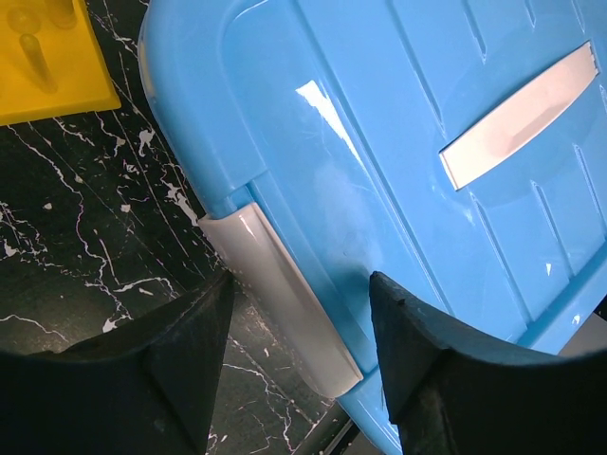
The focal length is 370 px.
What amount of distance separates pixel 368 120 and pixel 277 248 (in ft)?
0.221

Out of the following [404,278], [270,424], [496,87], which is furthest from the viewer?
[270,424]

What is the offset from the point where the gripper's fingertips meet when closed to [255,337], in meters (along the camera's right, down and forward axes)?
(-0.041, 0.073, 0.170)

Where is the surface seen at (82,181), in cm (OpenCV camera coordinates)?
(-15.9, -3.5, 26.2)

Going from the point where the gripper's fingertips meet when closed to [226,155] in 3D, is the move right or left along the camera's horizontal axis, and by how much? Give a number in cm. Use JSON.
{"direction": "left", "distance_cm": 2.3}

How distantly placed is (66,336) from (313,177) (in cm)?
23.0

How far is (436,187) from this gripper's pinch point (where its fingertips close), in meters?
0.076

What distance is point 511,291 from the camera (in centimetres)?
18.9

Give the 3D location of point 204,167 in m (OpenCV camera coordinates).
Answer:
(-0.032, -0.020, 0.117)

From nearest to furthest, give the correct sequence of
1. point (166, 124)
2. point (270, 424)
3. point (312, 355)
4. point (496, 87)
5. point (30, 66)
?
point (166, 124) < point (312, 355) < point (496, 87) < point (30, 66) < point (270, 424)

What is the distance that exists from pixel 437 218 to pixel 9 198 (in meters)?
0.269

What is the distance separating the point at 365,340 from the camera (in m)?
0.146

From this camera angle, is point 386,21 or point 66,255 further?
point 66,255

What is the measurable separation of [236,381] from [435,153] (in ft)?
0.813

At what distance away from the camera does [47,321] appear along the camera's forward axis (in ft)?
0.834

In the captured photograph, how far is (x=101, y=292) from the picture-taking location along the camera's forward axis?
268 millimetres

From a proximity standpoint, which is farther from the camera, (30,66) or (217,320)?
(30,66)

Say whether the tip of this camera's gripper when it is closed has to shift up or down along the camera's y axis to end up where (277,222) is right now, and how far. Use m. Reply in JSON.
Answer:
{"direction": "up", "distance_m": 0.022}

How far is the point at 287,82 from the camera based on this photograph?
0.441 ft

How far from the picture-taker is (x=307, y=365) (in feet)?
0.450

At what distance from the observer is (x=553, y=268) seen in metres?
0.203

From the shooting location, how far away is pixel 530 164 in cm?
19.4

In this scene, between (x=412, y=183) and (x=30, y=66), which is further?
(x=30, y=66)

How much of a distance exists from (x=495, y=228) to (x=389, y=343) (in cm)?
10.3

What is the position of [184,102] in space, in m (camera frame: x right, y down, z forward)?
(-0.037, -0.039, 0.112)

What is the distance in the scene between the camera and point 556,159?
0.203 meters

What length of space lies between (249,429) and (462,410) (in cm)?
30.0
